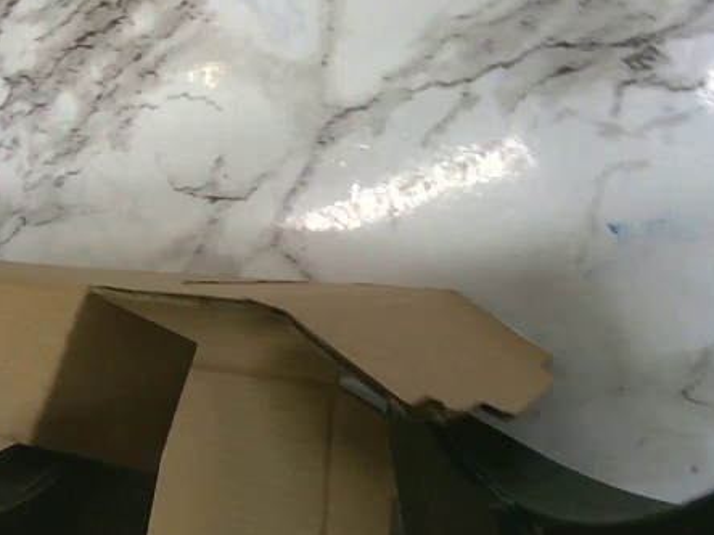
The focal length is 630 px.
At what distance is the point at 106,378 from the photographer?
0.303ft

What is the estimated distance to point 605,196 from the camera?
0.133 metres

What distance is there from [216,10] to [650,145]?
0.370 feet

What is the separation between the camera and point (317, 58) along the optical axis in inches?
6.22

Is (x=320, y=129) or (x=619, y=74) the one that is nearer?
(x=619, y=74)

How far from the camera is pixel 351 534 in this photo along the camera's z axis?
165 mm

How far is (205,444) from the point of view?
0.182 meters

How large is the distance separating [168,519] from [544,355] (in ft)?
0.416

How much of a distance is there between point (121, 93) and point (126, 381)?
0.392 ft

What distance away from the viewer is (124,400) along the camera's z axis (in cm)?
9.7

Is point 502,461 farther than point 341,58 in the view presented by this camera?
No

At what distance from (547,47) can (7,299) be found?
114 mm

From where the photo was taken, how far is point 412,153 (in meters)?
0.150

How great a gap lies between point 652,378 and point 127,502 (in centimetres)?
10.6

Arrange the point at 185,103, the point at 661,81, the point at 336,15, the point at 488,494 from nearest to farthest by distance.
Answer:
1. the point at 488,494
2. the point at 661,81
3. the point at 336,15
4. the point at 185,103

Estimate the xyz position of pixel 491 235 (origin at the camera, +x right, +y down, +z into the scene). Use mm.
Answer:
(29, -7, 144)

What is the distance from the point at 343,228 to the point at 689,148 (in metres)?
0.075

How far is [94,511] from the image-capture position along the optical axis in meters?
0.093

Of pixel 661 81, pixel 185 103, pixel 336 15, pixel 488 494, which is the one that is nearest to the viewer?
pixel 488 494

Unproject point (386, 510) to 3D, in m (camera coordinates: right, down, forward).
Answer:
(0.008, 0.062, 0.160)

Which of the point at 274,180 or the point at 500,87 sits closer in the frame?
the point at 500,87

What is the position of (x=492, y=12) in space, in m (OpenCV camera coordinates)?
(0.029, -0.054, 0.139)

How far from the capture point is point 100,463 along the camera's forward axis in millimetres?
96
